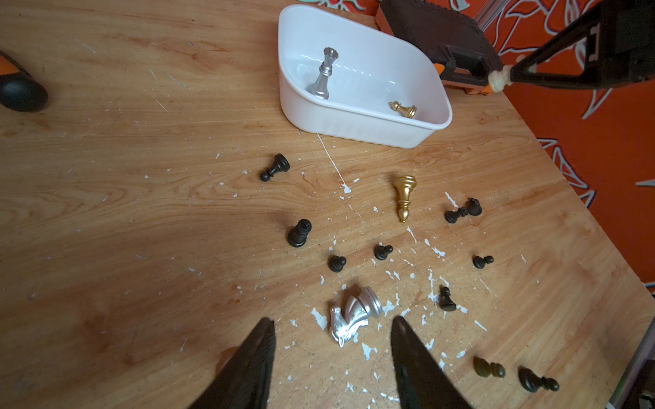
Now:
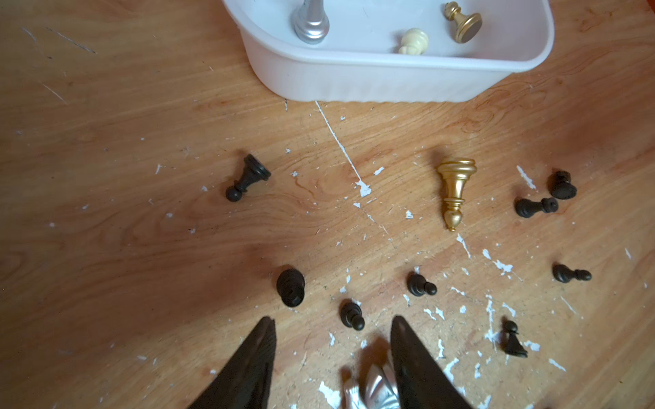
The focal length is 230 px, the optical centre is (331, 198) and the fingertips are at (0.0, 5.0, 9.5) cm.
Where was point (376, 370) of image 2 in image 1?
[353, 297]
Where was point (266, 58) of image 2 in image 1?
[297, 101]
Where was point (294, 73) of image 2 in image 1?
[311, 111]
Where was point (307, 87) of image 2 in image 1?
[316, 123]
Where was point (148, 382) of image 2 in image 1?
[193, 287]
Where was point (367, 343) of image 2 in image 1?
[346, 286]
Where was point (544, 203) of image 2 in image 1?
[459, 210]
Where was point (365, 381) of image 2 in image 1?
[345, 304]
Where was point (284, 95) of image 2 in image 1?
[300, 127]
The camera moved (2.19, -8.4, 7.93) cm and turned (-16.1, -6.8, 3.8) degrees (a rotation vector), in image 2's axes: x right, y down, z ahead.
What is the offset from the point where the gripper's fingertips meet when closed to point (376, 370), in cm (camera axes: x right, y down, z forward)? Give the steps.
Same point in image 1: (353, 297)
Lens distortion: small
Corrected for the turn = (353, 297) rotated by (16.1, 6.8, -3.8) degrees = (383, 226)
Shift in y = 226 − 370 = -144 px
Pixels from centre = 226 − 198 = 28 px
Depth = (focal length × move down − pixels from centre × move ahead) / shift = (230 × (-8.4) − 28 × 7.93) / (-144) = (-1932 − 222.04) / (-144) = -2154.04 / (-144) = 15.0 cm
Right of the camera ≈ 2.9 cm
Down from the camera ≈ 10.6 cm
Offset = (right, down, depth) − fingertips = (2.9, 10.6, 15.0) − (0.0, 5.0, 9.5) = (2.9, 5.6, 5.5) cm
Between the fingers? no
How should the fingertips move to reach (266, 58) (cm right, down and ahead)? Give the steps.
Same point in image 1: (297, 101)
Lens distortion: small
Corrected for the turn = (297, 101) rotated by (16.1, 6.8, -3.8) degrees = (311, 16)
Shift in x = 311 − 266 = 45 px
Pixels from centre = 311 − 331 = -20 px
Depth = (focal length × move right − pixels from centre × move ahead) / shift = (230 × 2.19 − (-20) × 7.93) / 45 = (503.7 − (-158.6)) / 45 = 662.3 / 45 = 14.7 cm
Right of the camera ≈ -4.1 cm
Down from the camera ≈ -8.4 cm
Offset = (right, down, depth) − fingertips = (-4.1, -8.4, 14.7) − (0.0, 5.0, 9.5) = (-4.1, -13.4, 5.2) cm
Between the fingers? no
